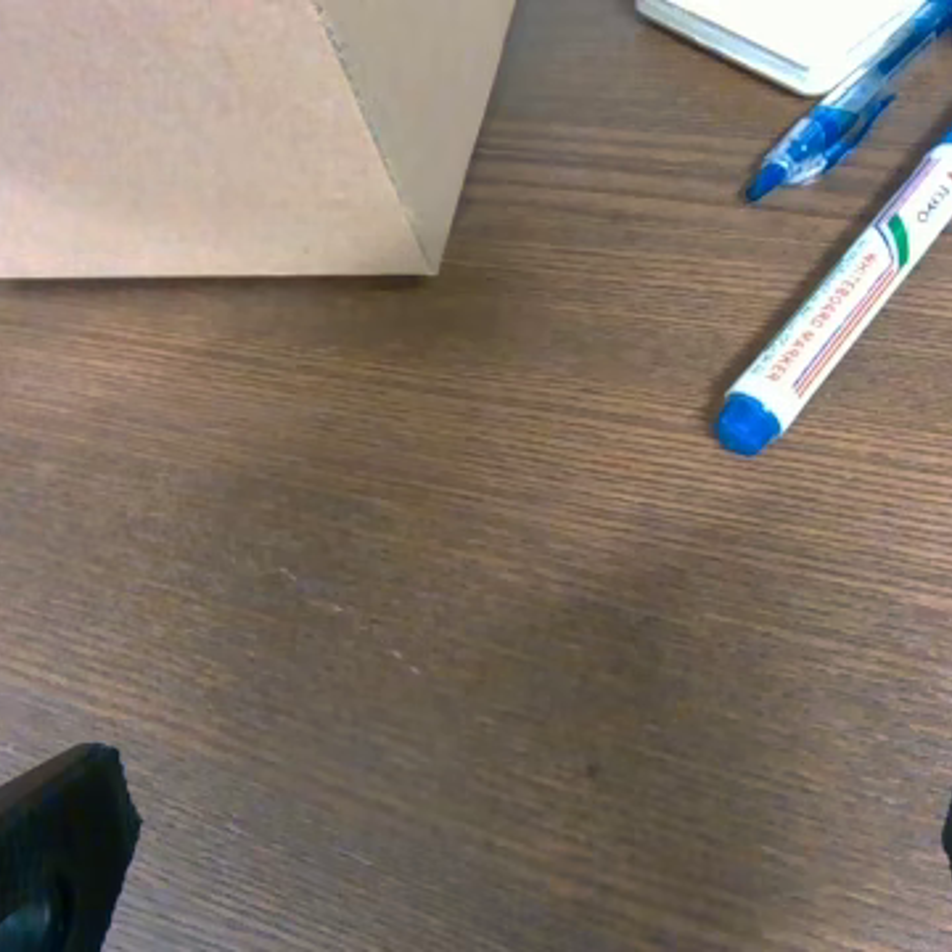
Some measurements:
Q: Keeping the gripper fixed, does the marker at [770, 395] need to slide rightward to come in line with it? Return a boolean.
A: False
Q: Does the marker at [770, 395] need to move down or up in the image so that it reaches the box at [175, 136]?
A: Up.
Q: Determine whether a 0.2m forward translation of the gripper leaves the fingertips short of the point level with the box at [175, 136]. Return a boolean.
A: False
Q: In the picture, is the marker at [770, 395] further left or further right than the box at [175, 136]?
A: Right.
